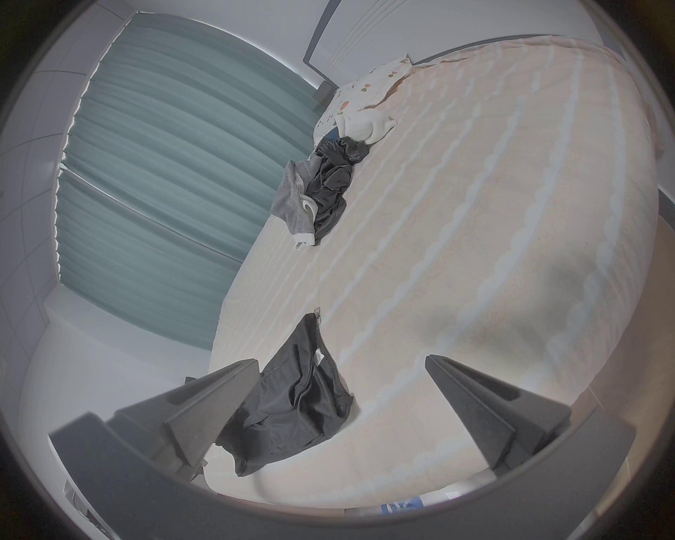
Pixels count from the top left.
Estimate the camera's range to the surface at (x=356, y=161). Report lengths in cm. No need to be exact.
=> 46 cm.
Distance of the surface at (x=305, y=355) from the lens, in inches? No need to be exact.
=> 11 in.
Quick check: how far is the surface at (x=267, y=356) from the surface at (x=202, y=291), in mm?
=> 1899 mm.
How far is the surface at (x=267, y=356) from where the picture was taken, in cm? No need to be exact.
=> 41 cm.
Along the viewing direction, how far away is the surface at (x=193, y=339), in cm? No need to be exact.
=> 203 cm.
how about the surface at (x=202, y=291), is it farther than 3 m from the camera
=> No.
